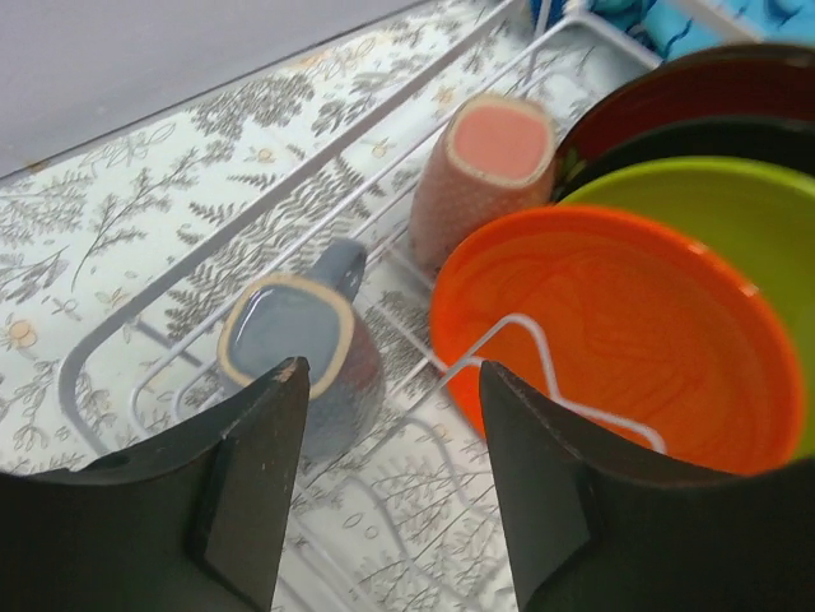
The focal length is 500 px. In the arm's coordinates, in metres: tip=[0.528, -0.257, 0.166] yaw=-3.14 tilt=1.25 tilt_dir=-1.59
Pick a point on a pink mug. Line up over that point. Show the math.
Pink mug: at (490, 160)
Going straight down, the gripper lands at: (376, 431)
Gap right in the image ≈ 0.038 m
Gap up in the image ≈ 0.089 m
Image right, in the arm's axes = (cos(yaw), sin(yaw)) = (cos(-3.14), sin(-3.14)) = (-1.000, -0.002)
Image up, in the arm's axes = (-sin(yaw), cos(yaw)) = (0.002, -1.000)
Move = gap right × image right + gap up × image up = 0.038 × (-1.000, -0.002) + 0.089 × (0.002, -1.000) = (-0.038, -0.089) m
Target = tip + move = (0.528, -0.257) + (-0.038, -0.089) = (0.490, -0.346) m
Distance to move = √((-0.038)² + (-0.089)²) = 0.097 m
Lined up already (within 0.02 m)? 0.097 ≥ 0.02, so no
